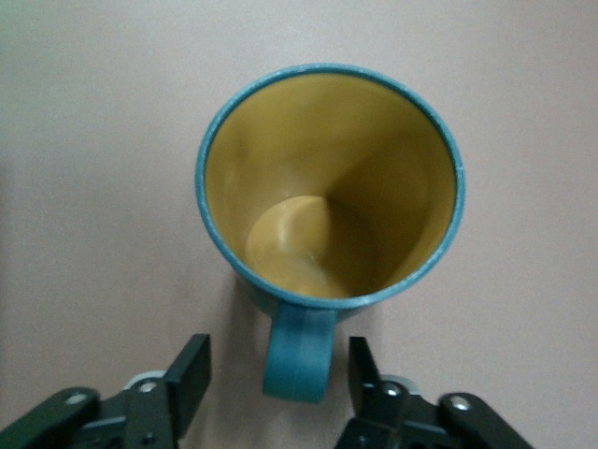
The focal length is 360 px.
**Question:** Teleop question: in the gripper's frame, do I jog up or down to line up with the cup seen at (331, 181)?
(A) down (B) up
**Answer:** B

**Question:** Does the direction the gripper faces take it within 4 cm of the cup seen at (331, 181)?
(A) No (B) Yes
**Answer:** A

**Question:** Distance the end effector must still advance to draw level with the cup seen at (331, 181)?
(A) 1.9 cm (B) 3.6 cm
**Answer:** B

